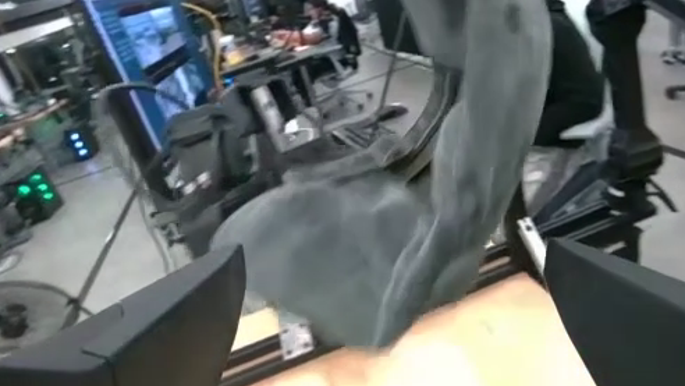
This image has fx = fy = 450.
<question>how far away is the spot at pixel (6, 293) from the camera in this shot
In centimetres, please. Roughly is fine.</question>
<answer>231</answer>
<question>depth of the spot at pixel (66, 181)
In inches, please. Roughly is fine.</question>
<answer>235</answer>
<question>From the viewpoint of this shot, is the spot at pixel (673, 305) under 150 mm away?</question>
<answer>Yep.</answer>
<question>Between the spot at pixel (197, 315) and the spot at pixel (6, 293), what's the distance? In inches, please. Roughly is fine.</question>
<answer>112</answer>
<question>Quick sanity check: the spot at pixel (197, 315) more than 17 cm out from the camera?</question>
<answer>Nope.</answer>
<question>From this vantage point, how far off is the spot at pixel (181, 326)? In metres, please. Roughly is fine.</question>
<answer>0.08</answer>
